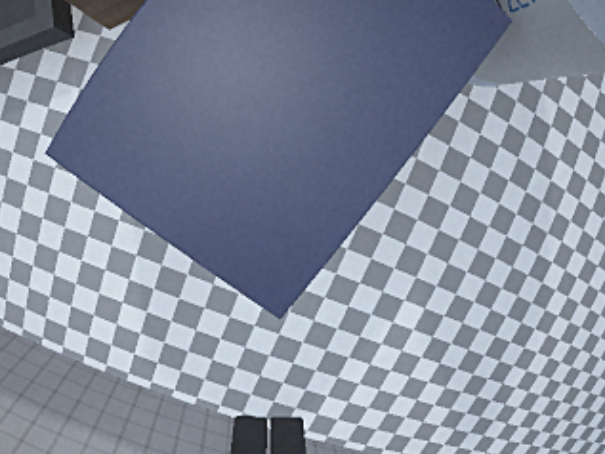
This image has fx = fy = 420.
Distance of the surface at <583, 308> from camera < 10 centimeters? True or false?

false

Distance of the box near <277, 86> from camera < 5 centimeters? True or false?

false

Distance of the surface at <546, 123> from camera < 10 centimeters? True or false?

false

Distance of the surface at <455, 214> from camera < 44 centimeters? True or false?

true

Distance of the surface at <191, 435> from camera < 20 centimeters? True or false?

false

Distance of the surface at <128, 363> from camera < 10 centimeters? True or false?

false

